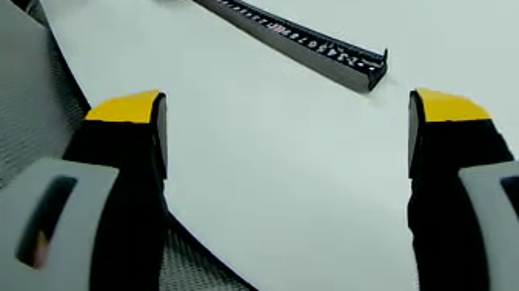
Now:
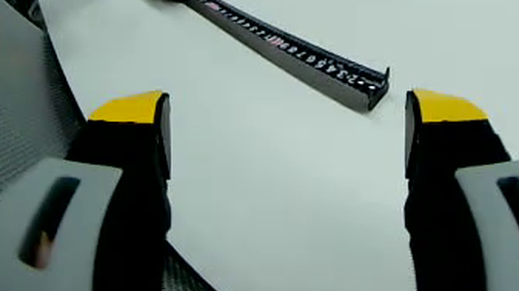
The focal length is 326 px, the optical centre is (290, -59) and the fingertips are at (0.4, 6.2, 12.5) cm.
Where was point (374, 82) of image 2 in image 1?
[374, 63]
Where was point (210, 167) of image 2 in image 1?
[212, 159]
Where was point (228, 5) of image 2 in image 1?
out of view
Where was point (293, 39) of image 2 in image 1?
[294, 26]
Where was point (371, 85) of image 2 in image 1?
[371, 66]
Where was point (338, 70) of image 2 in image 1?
[338, 53]
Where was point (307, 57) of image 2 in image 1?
[308, 43]
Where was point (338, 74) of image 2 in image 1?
[338, 57]
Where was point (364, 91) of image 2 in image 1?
[364, 72]
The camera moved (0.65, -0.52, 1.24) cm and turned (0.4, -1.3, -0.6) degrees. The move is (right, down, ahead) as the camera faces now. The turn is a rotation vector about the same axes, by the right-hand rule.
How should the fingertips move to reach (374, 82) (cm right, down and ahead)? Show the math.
In image 1: (374, 63)
Lens distortion: too large to triangulate
Depth ≈ 20.1 cm
Right of the camera ≈ 5.7 cm
Down from the camera ≈ 9.5 cm
From the fingertips = (right, down, depth) - fingertips = (5.7, 9.5, 20.1) - (0.4, 6.2, 12.5) = (5.3, 3.3, 7.6) cm
Would closing now pinch that exact spot? no
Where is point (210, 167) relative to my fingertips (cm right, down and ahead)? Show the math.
In image 1: (212, 159)
Lens distortion: too large to triangulate
Depth ≈ 17.1 cm
Right of the camera ≈ -5.2 cm
Down from the camera ≈ 14.7 cm
From the fingertips = (right, down, depth) - fingertips = (-5.2, 14.7, 17.1) - (0.4, 6.2, 12.5) = (-5.6, 8.5, 4.6) cm
Would closing now pinch that exact spot? no
